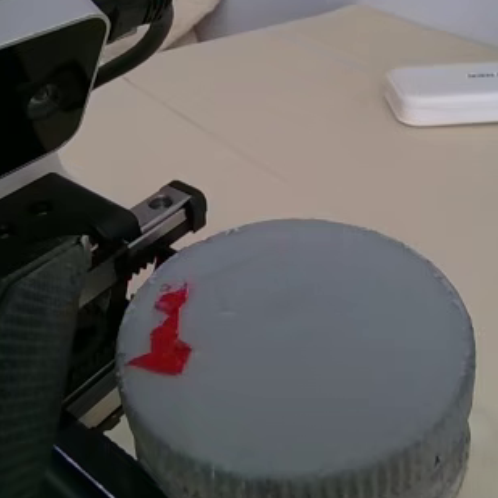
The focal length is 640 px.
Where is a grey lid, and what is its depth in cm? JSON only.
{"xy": [318, 400], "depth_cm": 7.9}
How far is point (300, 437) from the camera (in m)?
0.076
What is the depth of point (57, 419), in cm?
8.2
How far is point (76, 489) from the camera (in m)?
0.097
